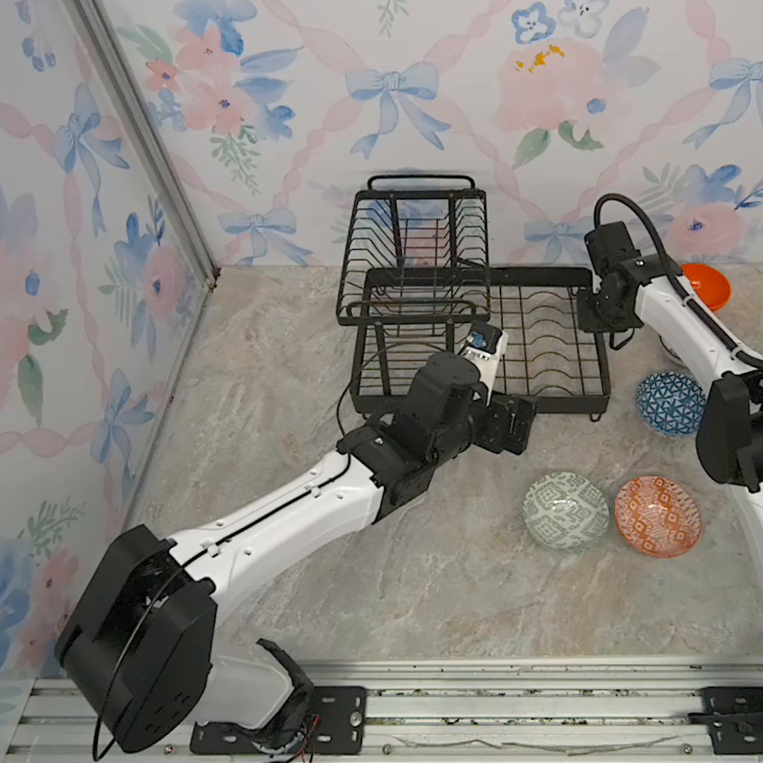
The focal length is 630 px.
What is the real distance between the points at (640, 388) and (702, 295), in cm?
24.7
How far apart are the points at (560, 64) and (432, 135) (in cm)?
23.3
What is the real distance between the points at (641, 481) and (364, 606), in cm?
41.5
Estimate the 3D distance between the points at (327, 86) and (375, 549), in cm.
69.4
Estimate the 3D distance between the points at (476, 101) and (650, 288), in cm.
43.6
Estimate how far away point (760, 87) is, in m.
0.973
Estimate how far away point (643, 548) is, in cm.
87.5
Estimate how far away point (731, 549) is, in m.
0.890
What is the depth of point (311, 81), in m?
0.967
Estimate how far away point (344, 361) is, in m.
1.089
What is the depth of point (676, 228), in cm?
118.7
